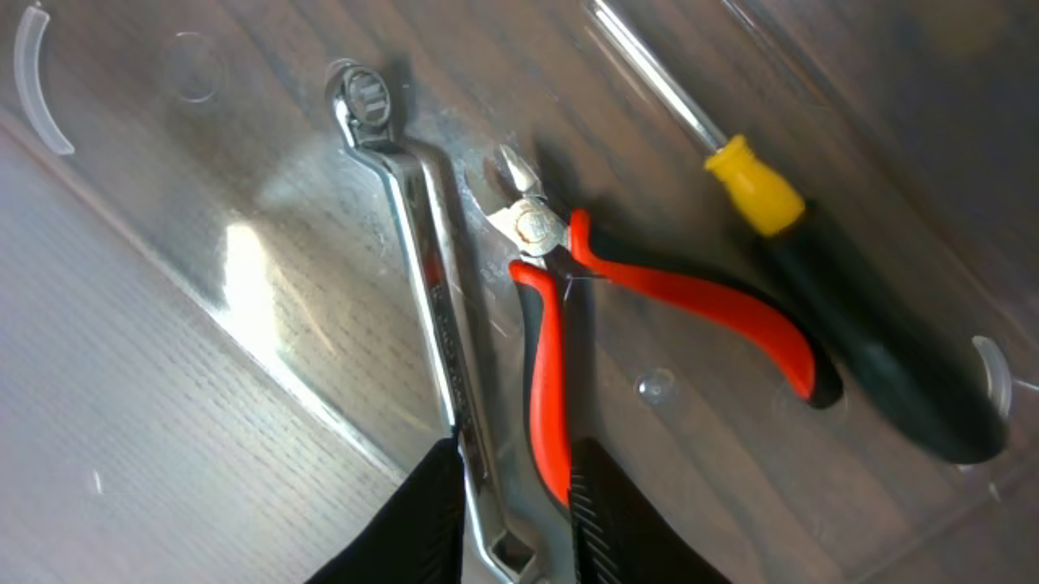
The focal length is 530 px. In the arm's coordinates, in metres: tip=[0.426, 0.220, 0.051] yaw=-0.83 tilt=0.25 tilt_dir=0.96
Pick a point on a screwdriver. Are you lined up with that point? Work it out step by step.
Screwdriver: pixel (844, 351)
Going straight down, the gripper lands at: (525, 382)
Offset right in the image ≈ 0.080 m
Offset up in the image ≈ 0.013 m
Image right, in the arm's axes = (cos(yaw), sin(yaw)) = (cos(-0.83), sin(-0.83)) = (0.675, -0.738)
Image up, in the arm's axes = (-sin(yaw), cos(yaw)) = (0.738, 0.675)
Move = offset right * image right + offset up * image up = 0.080 * (0.675, -0.738) + 0.013 * (0.738, 0.675) = (0.064, -0.050) m
New position = tip + move = (0.426, 0.220) + (0.064, -0.050) = (0.490, 0.170) m
Distance to move = sqrt(0.064^2 + (-0.050)^2) = 0.081 m
Lined up (within 0.02 m)? 0.081 >= 0.02, so no
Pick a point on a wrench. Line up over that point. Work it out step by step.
Wrench: pixel (426, 278)
Going straight down, the gripper lands at: (525, 382)
Offset right in the image ≈ -0.028 m
Offset up in the image ≈ 0.028 m
Image right, in the arm's axes = (cos(yaw), sin(yaw)) = (cos(-0.83), sin(-0.83)) = (0.675, -0.738)
Image up, in the arm's axes = (-sin(yaw), cos(yaw)) = (0.738, 0.675)
Move = offset right * image right + offset up * image up = -0.028 * (0.675, -0.738) + 0.028 * (0.738, 0.675) = (0.002, 0.040) m
New position = tip + move = (0.426, 0.220) + (0.002, 0.040) = (0.428, 0.260) m
Distance to move = sqrt(0.002^2 + 0.040^2) = 0.040 m
Lined up before the move (within 0.02 m)? 0.040 >= 0.02, so no
